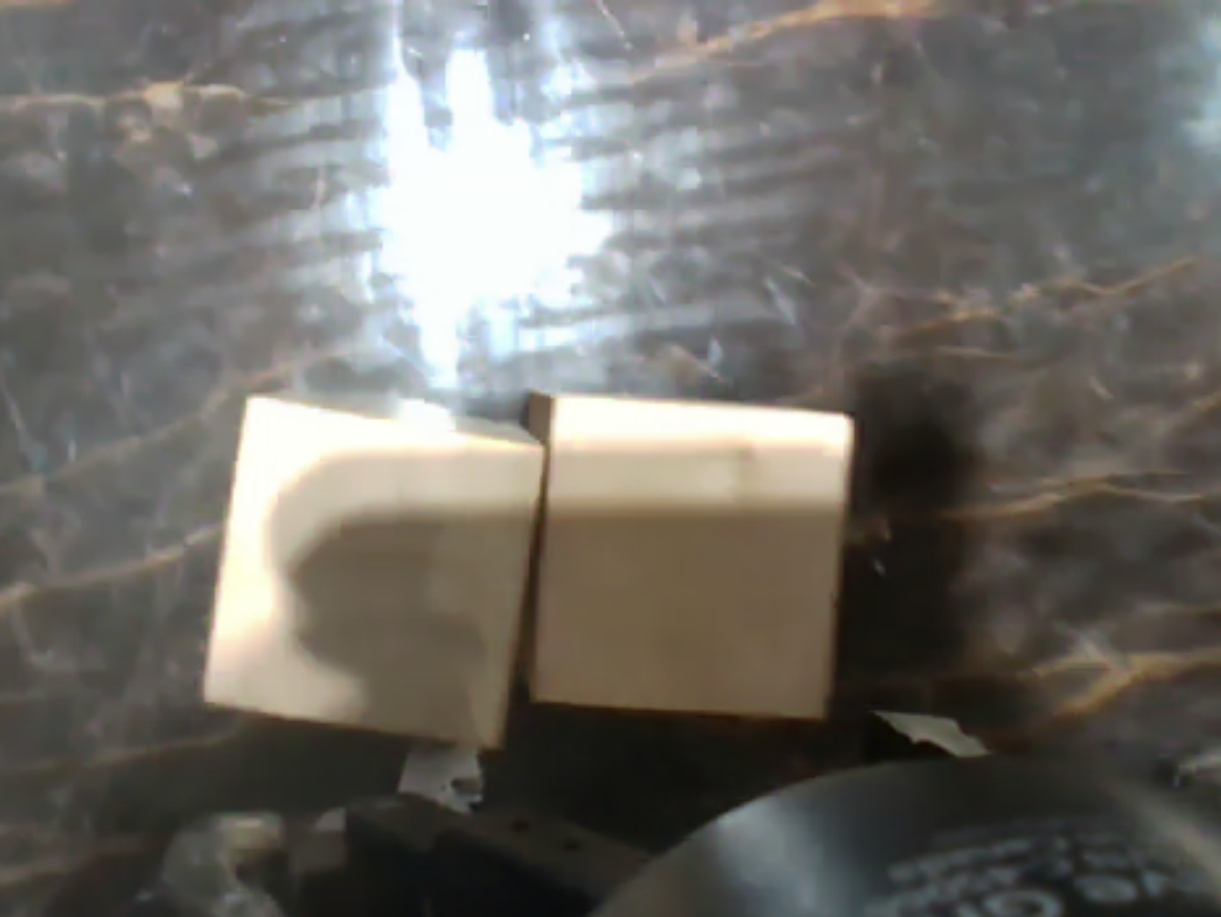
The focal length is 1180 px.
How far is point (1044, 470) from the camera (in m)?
0.237
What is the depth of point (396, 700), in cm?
18.9
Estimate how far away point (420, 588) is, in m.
0.187
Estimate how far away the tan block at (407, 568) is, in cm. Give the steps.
Real size ~ 4.7 cm
Endpoints: (227, 542), (522, 586)
Apparent size = sqrt((522 - 227)**2 + (586 - 542)**2) = 298 px
Distance from the camera = focal length * real size / apparent size = 1180 * 4.7 / 298 = 18.6 cm
